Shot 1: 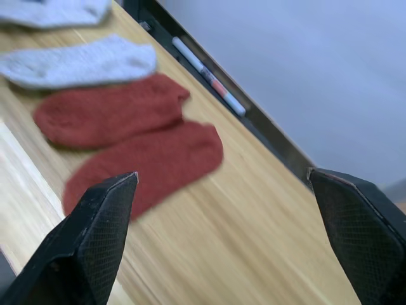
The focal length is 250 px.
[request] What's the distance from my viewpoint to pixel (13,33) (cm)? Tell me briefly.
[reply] Pixel (13,33) sits 33.4 centimetres from the camera.
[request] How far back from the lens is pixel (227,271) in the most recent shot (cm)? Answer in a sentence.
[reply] The distance between the lens and pixel (227,271) in the most recent shot is 24.6 centimetres.
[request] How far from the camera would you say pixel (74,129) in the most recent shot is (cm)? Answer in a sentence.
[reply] Measured from the camera, pixel (74,129) in the most recent shot is 27.9 centimetres away.
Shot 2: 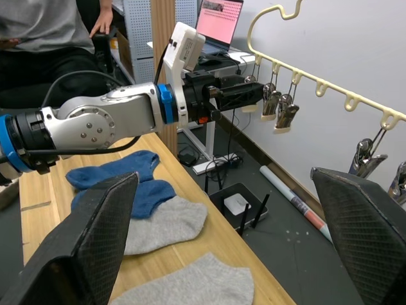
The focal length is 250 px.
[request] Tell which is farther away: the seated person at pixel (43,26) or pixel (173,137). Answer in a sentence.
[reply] Between the seated person at pixel (43,26) and pixel (173,137), the one lying at greater depth is the seated person at pixel (43,26).
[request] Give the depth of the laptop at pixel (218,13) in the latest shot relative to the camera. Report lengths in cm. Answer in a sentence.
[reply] Along the camera's viewing axis, the laptop at pixel (218,13) in the latest shot is 136.8 centimetres out.
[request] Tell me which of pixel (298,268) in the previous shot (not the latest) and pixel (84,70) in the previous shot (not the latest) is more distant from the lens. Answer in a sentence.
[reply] Of pixel (298,268) in the previous shot (not the latest) and pixel (84,70) in the previous shot (not the latest), the camera is farther from pixel (84,70) in the previous shot (not the latest).
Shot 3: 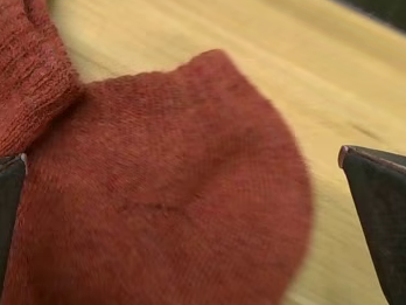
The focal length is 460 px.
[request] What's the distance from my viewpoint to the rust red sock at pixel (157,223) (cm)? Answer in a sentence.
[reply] The range from the camera to the rust red sock at pixel (157,223) is 12.2 centimetres.
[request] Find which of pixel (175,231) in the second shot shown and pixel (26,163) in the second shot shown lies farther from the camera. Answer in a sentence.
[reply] Of pixel (175,231) in the second shot shown and pixel (26,163) in the second shot shown, the one sitting further away is pixel (175,231) in the second shot shown.
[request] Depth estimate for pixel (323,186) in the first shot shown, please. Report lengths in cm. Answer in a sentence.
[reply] Measured from the camera, pixel (323,186) in the first shot shown is 9.1 centimetres away.
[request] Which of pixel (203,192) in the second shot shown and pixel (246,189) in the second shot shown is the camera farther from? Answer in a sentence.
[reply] Of the pair pixel (203,192) in the second shot shown and pixel (246,189) in the second shot shown, the one farther out is pixel (246,189) in the second shot shown.
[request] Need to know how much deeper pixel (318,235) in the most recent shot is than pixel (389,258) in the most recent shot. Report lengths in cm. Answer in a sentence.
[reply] The offset in depth of pixel (318,235) in the most recent shot relative to pixel (389,258) in the most recent shot is 4.6 centimetres.
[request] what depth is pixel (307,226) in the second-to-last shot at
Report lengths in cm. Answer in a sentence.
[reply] The distance from the camera to pixel (307,226) in the second-to-last shot comes out to 118.4 centimetres.
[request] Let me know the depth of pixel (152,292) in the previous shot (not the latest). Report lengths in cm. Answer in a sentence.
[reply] Pixel (152,292) in the previous shot (not the latest) lies at roughly 32.6 centimetres from the camera.
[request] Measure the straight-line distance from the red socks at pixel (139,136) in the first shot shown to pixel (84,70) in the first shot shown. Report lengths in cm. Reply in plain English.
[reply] Straight-line distance, the red socks at pixel (139,136) in the first shot shown to pixel (84,70) in the first shot shown: 12.2 centimetres.
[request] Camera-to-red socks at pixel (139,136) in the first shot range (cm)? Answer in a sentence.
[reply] From the lens, the red socks at pixel (139,136) in the first shot is about 30.0 centimetres away.
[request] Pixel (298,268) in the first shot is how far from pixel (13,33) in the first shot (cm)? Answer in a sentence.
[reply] The 3D distance between pixel (13,33) in the first shot and pixel (298,268) in the first shot comes to 46.7 centimetres.
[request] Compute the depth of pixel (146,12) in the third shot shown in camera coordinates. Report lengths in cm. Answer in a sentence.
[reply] Pixel (146,12) in the third shot shown lies at roughly 15.1 centimetres from the camera.
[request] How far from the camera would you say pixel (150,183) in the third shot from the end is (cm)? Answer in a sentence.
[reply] The distance from the camera to pixel (150,183) in the third shot from the end comes out to 27.3 centimetres.
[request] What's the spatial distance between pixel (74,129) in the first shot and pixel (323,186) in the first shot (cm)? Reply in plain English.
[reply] Straight-line distance, pixel (74,129) in the first shot to pixel (323,186) in the first shot: 26.9 centimetres.
